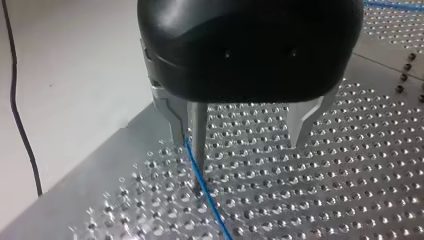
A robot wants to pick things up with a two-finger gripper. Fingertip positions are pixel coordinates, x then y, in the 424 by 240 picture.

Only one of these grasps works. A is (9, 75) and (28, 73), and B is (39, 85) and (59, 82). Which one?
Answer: A

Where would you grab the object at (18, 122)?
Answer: [[8, 83], [30, 78]]

